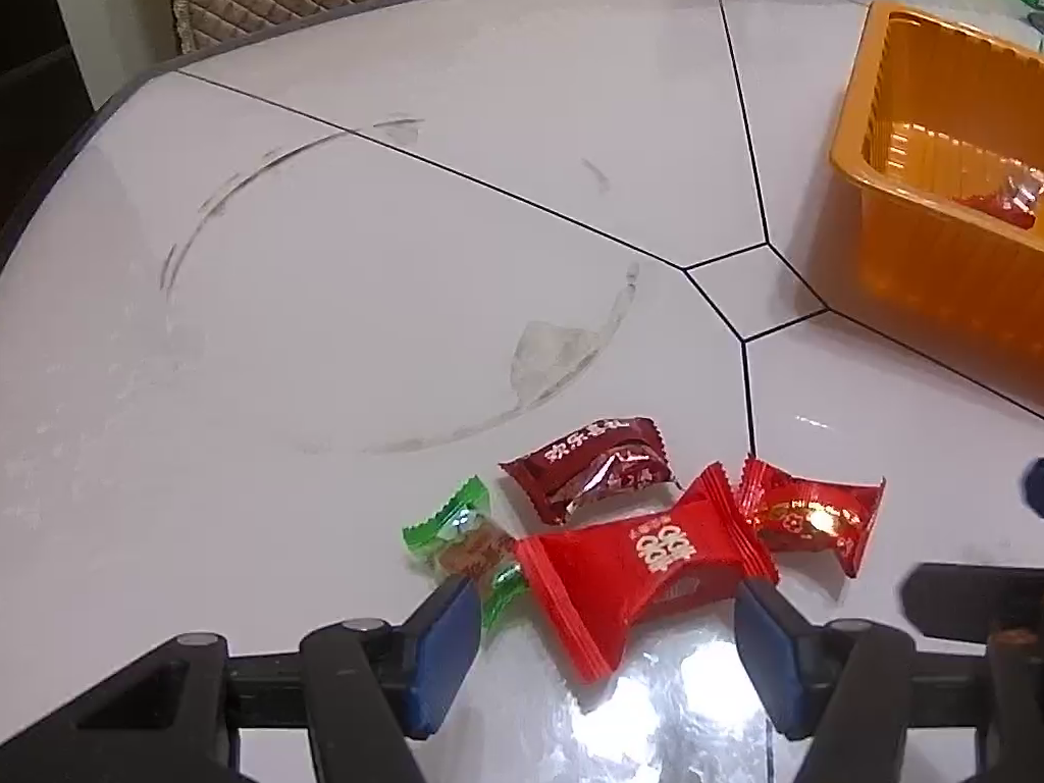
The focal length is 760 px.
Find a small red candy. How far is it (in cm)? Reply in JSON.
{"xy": [810, 516], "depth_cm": 22.6}
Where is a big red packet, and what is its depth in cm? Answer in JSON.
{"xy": [646, 572], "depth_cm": 19.9}
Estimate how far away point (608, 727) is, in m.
0.20
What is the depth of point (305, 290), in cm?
29.8
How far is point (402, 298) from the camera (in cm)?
29.7
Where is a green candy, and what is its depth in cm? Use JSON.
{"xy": [468, 552], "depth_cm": 21.5}
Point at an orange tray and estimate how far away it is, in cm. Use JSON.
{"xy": [876, 98], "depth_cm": 30.4}
